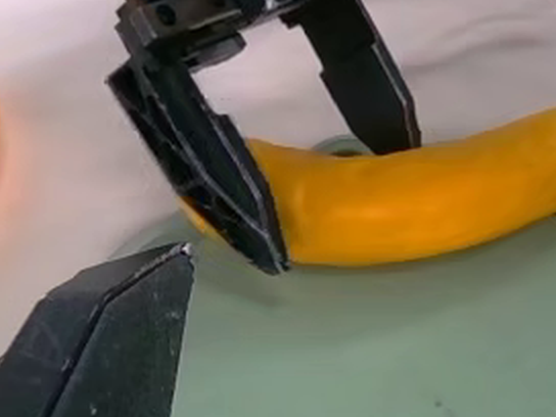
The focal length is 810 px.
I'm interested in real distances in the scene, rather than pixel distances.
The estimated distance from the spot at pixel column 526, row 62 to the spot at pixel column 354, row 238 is 14.2 cm.
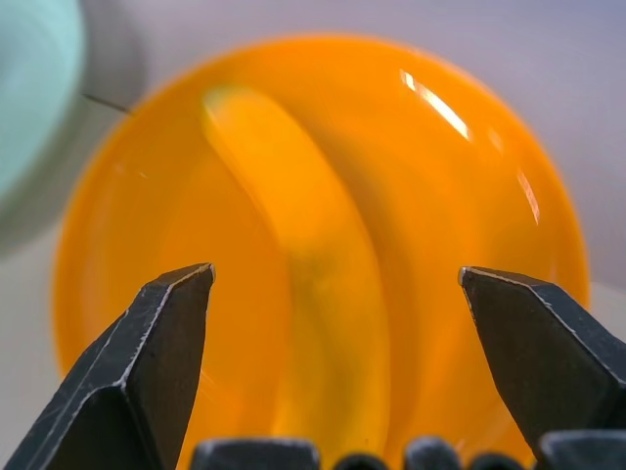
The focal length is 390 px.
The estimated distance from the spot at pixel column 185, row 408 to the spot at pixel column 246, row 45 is 18.9 cm.
